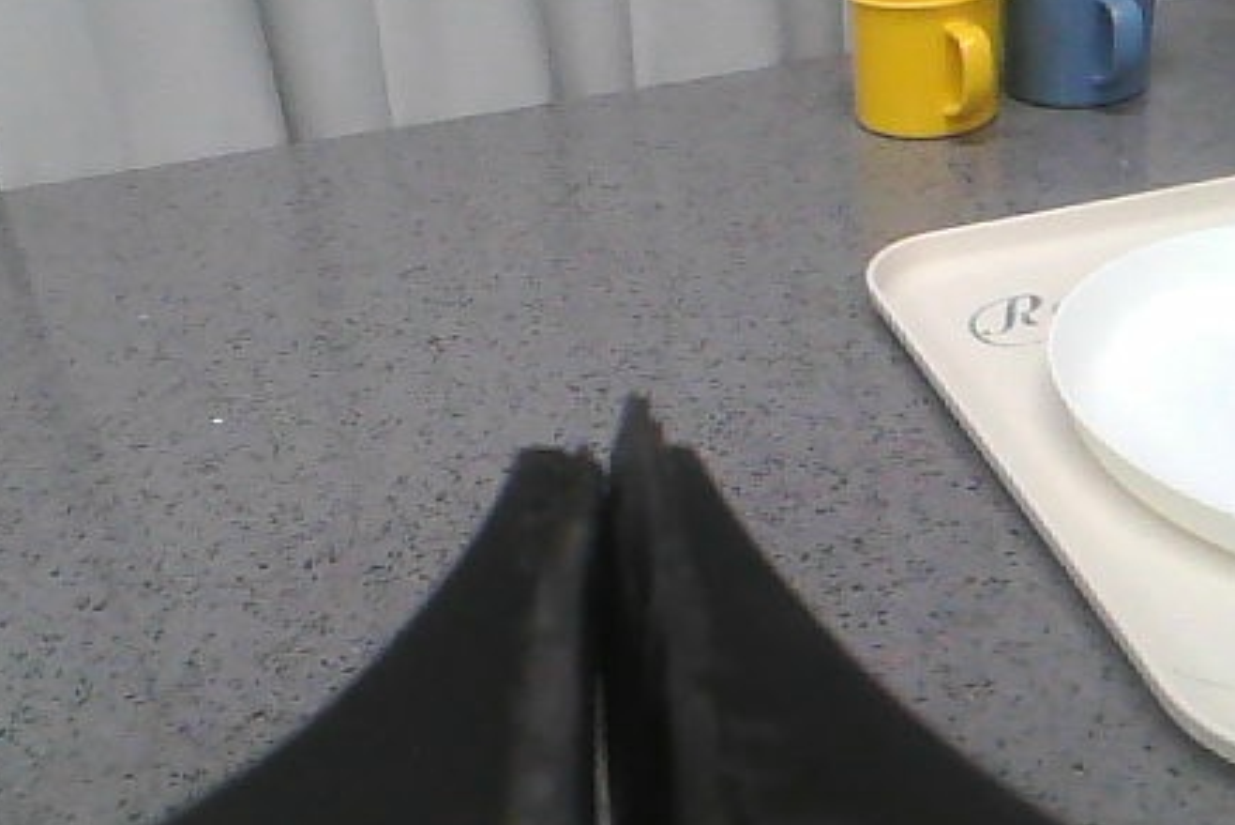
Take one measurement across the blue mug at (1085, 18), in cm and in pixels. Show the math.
True span ≈ 6.3 cm
Endpoints: (1008, 18), (1152, 18)
Apparent span = 1152 − 1008 = 144 px
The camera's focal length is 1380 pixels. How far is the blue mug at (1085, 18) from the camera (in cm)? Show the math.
Distance from the camera = focal length × true span / apparent span = 1380 × 6.3 / 144 = 60.4 cm
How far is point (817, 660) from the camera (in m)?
0.08
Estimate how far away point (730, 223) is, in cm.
58.8
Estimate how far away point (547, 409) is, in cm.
47.0
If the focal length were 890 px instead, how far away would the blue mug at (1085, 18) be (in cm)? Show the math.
Distance from the camera = focal length × true span / apparent span = 890 × 6.3 / 144 = 38.9 cm
